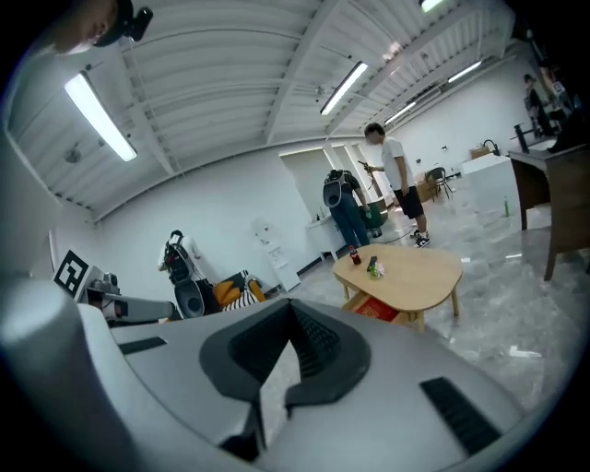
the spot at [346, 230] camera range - 87.4 in
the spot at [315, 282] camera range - 83.8 in
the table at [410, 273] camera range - 24.3 in
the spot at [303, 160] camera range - 132.1 in
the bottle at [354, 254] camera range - 40.8 in
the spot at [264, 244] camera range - 90.1 in
